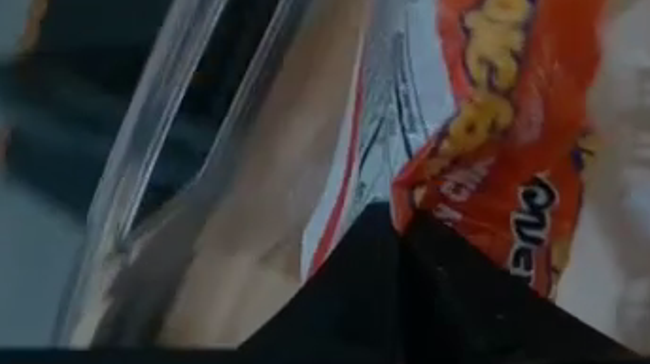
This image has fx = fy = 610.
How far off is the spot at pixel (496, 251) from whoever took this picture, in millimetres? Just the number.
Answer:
100
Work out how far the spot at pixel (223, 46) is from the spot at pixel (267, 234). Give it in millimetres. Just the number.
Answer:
70
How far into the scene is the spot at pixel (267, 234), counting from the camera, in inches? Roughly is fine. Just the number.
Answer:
9
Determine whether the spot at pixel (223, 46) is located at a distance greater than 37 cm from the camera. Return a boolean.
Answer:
False
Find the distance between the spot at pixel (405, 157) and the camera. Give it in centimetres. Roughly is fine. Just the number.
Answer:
10
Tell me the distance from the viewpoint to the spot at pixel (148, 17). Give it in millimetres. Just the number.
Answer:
216
